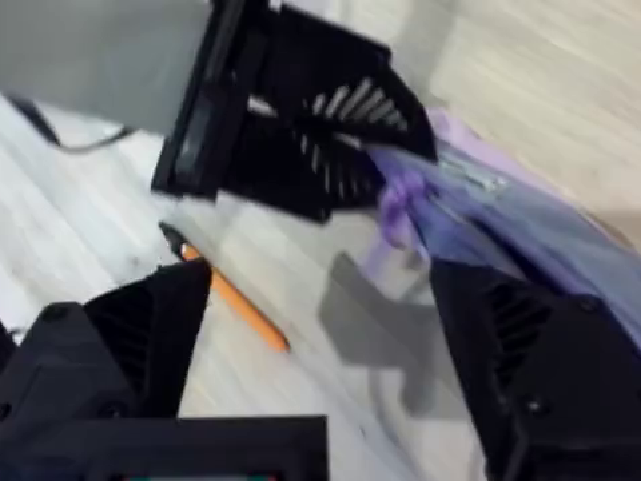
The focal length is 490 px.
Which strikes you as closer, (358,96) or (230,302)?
(358,96)

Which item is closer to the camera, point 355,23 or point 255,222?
point 355,23

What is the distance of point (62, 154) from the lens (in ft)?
1.46

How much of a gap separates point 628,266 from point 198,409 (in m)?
0.31

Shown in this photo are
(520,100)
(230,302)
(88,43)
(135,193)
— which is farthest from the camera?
(135,193)

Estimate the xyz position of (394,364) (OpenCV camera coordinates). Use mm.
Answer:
(48, 80, 320)

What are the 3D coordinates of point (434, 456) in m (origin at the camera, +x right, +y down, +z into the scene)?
(0.072, 0.136, 0.310)

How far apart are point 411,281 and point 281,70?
16.6cm

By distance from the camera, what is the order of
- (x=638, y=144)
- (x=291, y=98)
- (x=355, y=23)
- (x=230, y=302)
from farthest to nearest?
1. (x=230, y=302)
2. (x=355, y=23)
3. (x=638, y=144)
4. (x=291, y=98)

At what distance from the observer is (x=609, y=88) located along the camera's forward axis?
27.1 centimetres

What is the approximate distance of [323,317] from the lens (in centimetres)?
34.0

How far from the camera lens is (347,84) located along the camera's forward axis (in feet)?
0.70

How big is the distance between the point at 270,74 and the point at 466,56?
6.10 inches

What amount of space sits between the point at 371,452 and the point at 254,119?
23.4 centimetres

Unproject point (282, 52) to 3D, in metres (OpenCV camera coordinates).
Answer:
(-0.016, -0.079, 0.203)

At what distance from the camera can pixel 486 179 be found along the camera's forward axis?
236 mm

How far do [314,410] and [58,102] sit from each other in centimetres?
26.6

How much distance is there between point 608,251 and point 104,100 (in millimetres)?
220

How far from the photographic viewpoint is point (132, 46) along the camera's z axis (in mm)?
155

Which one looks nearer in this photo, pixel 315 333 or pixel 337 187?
pixel 337 187

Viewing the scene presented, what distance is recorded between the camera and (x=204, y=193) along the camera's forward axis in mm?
199

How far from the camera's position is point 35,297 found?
0.46 m

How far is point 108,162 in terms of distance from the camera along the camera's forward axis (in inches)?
16.66
